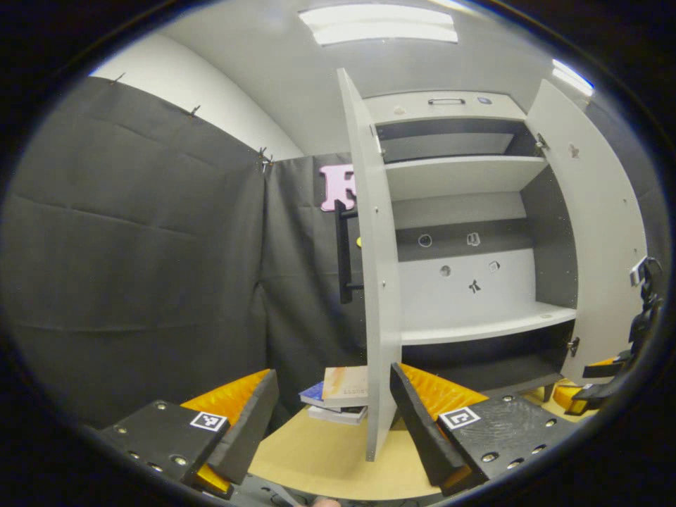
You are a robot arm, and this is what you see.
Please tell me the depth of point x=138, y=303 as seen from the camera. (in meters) 0.540 m
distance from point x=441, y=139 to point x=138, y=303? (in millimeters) 1222 mm
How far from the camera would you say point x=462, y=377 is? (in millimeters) 533 mm
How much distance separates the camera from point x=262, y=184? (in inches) 50.8 in
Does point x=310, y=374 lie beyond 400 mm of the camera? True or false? true
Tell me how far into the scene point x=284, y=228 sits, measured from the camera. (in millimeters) 1164 mm
